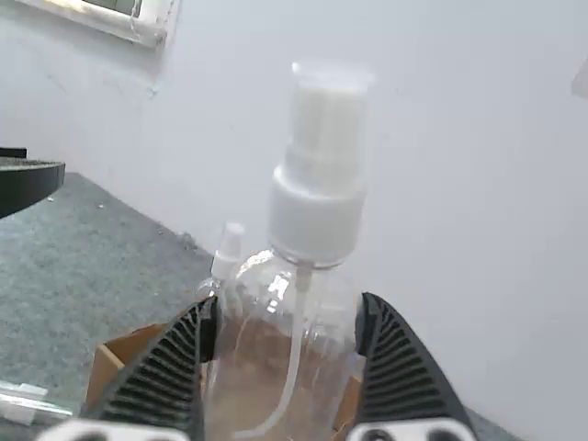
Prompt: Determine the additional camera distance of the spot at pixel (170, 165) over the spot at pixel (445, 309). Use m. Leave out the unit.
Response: 0.174

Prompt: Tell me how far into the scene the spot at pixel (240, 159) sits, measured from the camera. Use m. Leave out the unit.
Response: 0.585

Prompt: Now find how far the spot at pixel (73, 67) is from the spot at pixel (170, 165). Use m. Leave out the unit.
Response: 0.282

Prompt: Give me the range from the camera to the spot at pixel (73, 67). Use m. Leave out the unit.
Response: 0.730

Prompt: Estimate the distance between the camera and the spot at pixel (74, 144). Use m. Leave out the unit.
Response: 0.747

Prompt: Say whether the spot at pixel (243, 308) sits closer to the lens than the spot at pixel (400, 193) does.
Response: Yes.

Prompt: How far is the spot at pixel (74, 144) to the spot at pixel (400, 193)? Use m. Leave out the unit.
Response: 0.595

